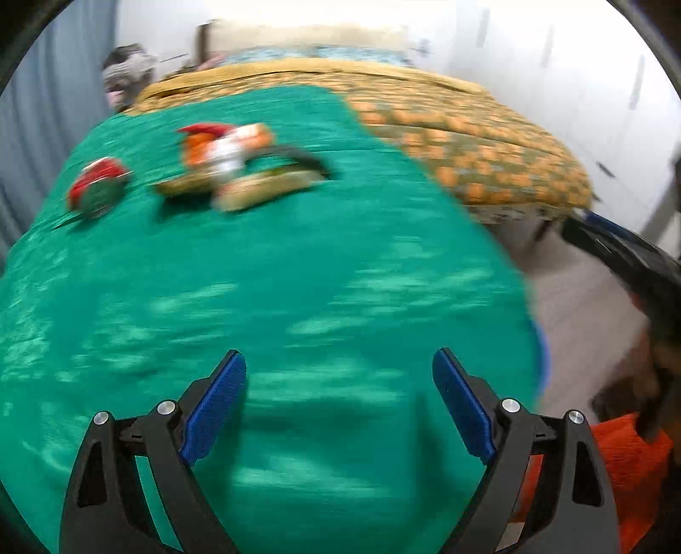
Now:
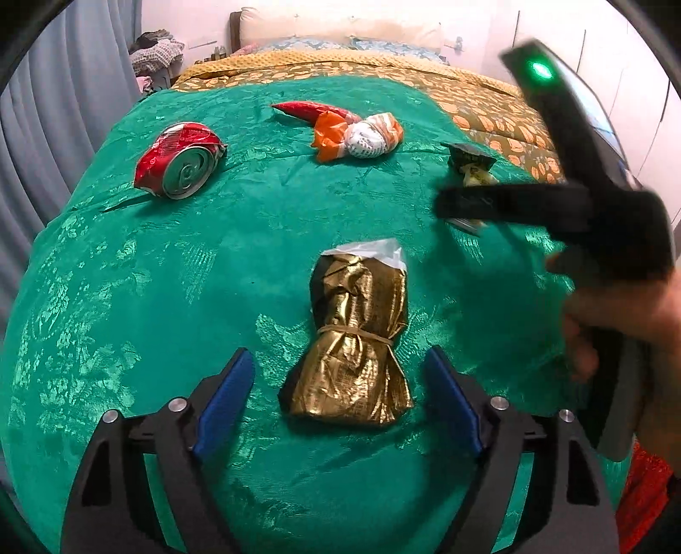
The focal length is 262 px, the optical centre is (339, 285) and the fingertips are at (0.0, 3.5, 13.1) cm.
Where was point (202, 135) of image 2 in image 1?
[111, 168]
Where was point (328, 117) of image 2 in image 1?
[199, 139]
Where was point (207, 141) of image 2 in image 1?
[113, 172]
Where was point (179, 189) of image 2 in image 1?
[93, 211]
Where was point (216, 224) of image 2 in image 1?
[105, 237]
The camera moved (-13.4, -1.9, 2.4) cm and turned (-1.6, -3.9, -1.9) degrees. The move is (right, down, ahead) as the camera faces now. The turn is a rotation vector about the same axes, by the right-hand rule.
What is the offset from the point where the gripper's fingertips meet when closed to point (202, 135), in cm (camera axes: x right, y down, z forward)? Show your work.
Same point in image 1: (111, 168)
Lens distortion: too large to triangulate
Estimated depth ≈ 18.9 cm
Right of the camera ≈ -12.8 cm
Down from the camera ≈ -13.9 cm
Offset = (right, down, depth) - fingertips = (-12.8, -13.9, 18.9) - (0.0, 3.5, 13.1) = (-12.8, -17.4, 5.8) cm
Would closing now pinch that exact spot? no
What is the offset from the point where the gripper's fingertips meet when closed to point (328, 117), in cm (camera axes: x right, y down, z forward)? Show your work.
Same point in image 1: (199, 139)
Lens distortion: too large to triangulate
Estimated depth ≈ 21.1 cm
Right of the camera ≈ -1.1 cm
Down from the camera ≈ -15.9 cm
Offset = (right, down, depth) - fingertips = (-1.1, -15.9, 21.1) - (0.0, 3.5, 13.1) = (-1.1, -19.4, 8.0) cm
Would closing now pinch that exact spot? no
